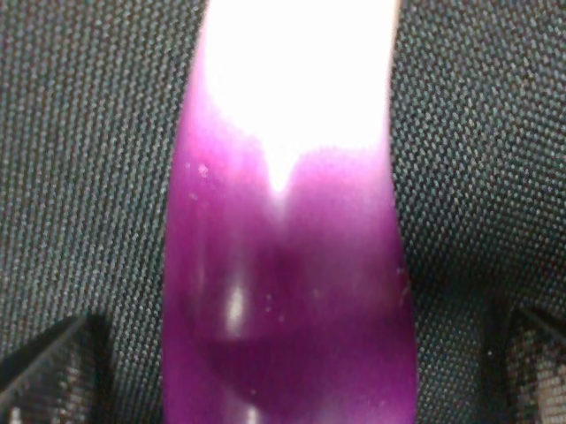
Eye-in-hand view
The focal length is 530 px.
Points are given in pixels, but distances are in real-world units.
The Euclidean distance from the spot at pixel <477, 306> to the spot at pixel <157, 156> measures 3 in.
The spot at pixel <400, 67> has a depth from the camera of 4 in.
From where the picture was taken, the spot at pixel <194, 18> is about 4 in away.
The actual distance between the spot at pixel <400, 67> and the spot at pixel <150, 169> is close to 2 in.
